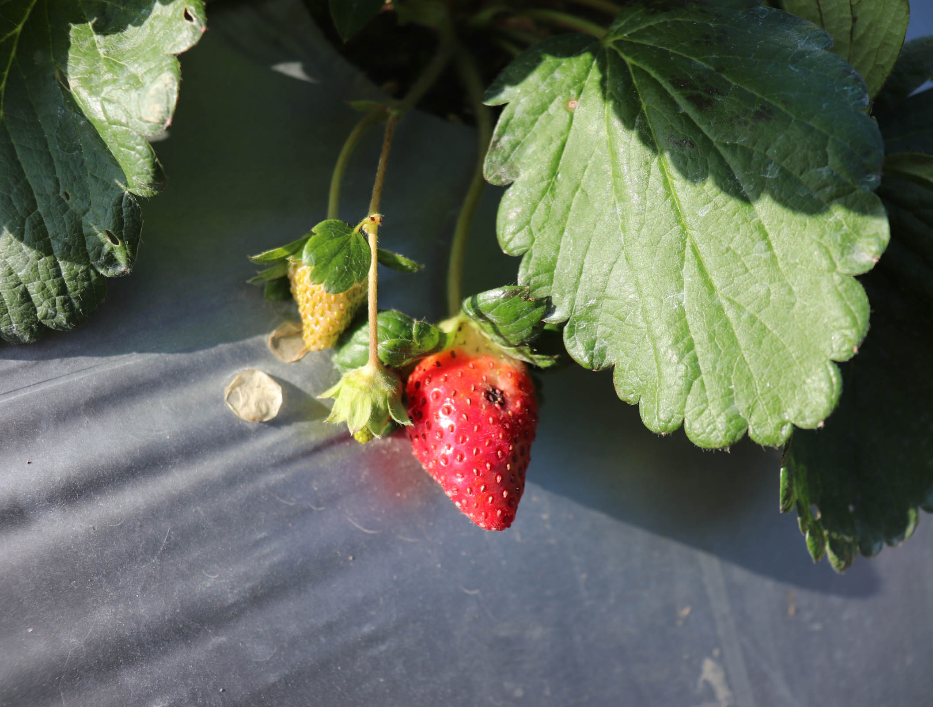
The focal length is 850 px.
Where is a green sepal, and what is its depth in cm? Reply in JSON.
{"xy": [391, 340], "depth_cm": 16.3}
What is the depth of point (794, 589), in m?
0.22
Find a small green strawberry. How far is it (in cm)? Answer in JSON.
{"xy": [322, 307], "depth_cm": 16.3}
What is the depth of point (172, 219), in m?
0.18
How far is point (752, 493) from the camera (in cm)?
22.2
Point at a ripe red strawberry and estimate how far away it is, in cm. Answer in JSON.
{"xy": [474, 426], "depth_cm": 16.4}
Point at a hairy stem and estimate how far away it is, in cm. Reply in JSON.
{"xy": [475, 184], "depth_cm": 18.6}
